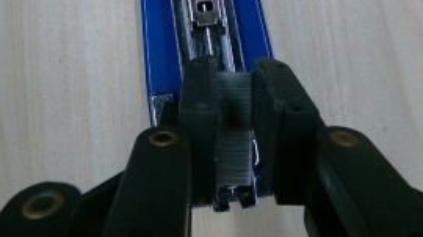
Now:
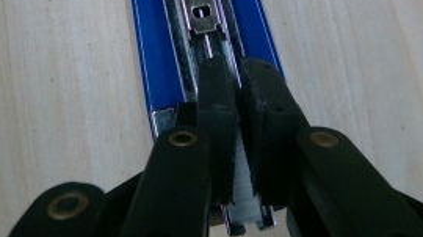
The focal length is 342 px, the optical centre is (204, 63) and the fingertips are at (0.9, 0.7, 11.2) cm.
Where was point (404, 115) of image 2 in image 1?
[388, 117]
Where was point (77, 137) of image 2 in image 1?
[80, 116]
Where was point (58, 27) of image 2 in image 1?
[70, 12]
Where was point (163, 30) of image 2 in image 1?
[168, 21]
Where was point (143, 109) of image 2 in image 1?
[143, 93]
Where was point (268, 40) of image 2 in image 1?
[265, 37]
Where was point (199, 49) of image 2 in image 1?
[200, 40]
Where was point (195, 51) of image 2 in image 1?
[196, 41]
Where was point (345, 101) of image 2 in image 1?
[333, 100]
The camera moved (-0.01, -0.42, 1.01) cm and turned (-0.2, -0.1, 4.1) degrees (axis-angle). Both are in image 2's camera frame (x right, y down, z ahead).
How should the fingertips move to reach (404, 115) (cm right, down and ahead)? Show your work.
Match in image 1: (388, 117)
Lens distortion: small, but there's too little parallax to triangulate reliably
Depth by eye ≈ 14.7 cm
Right of the camera = (x − centre x) × depth ÷ focal length = (404 − 204) × 14.7 ÷ 342 = 8.6 cm
Down from the camera = (y − centre y) × depth ÷ focal length = (115 − 63) × 14.7 ÷ 342 = 2.2 cm
From the fingertips = (right, down, depth) − fingertips = (8.6, 2.2, 14.7) − (0.9, 0.7, 11.2) = (7.7, 1.5, 3.5) cm
Between the fingers? no
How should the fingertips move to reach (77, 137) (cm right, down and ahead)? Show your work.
Match in image 1: (80, 116)
Lens distortion: small
With the camera's turn undone = (80, 116) rotated by (0.2, 0.1, -4.1) degrees = (85, 123)
Shift in y = 123 − 137 = -14 px
Pixels from centre = 123 − 63 = 60 px
Depth = (focal length × move down − pixels from centre × move ahead) ÷ shift = (342 × (-0.42) − 60 × 1.01) ÷ (-14) = (-143.64 − 60.6) ÷ (-14) = -204.24 ÷ (-14) = 14.6 cm
Right of the camera = (x − centre x) × depth ÷ focal length = (77 − 204) × 14.6 ÷ 342 = -5.4 cm
Down from the camera = (y − centre y) × depth ÷ focal length = (137 − 63) × 14.6 ÷ 342 = 3.2 cm
From the fingertips = (right, down, depth) − fingertips = (-5.4, 3.2, 14.6) − (0.9, 0.7, 11.2) = (-6.3, 2.5, 3.4) cm
Between the fingers? no
